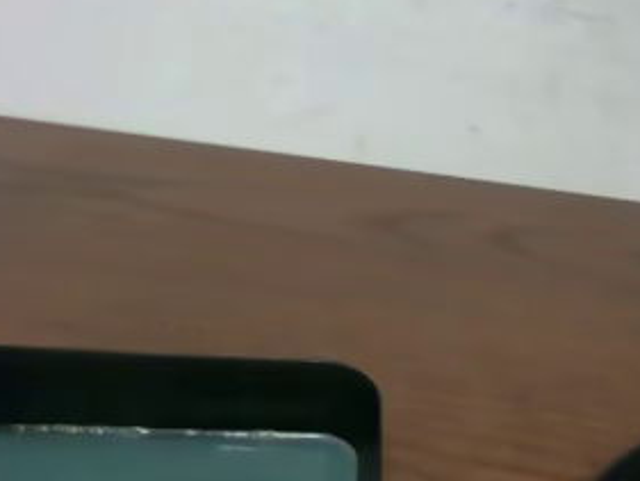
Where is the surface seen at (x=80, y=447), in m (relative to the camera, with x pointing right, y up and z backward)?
(-0.096, -0.086, -0.329)

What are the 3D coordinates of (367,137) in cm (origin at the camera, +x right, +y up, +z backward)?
(4.0, 8.1, -60.4)

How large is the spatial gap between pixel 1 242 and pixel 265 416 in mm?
236

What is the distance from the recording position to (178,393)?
327 mm

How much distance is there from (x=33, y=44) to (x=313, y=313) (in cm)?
33.9

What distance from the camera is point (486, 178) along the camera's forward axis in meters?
0.600

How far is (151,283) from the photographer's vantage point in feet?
1.482

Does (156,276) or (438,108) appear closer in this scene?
(156,276)

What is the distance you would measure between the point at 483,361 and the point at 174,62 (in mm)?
351

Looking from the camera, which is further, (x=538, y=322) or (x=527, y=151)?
(x=527, y=151)

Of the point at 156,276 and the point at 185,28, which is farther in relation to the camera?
the point at 185,28

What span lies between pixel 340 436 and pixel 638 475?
0.134 meters

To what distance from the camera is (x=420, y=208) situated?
1.806 ft

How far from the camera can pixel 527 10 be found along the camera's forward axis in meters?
0.536

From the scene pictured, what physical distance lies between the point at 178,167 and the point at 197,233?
10.3 centimetres

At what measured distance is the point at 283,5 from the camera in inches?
22.45

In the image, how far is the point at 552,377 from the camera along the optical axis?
1.253 ft

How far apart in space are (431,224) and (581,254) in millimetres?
109

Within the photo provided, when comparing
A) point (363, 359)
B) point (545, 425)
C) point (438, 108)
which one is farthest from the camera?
point (438, 108)

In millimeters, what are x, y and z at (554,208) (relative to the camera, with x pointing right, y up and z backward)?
(183, 26, -562)

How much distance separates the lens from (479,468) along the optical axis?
0.323 m

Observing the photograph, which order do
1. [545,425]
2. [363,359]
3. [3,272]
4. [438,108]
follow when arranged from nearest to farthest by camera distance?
[545,425] → [363,359] → [3,272] → [438,108]

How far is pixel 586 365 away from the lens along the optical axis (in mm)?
391
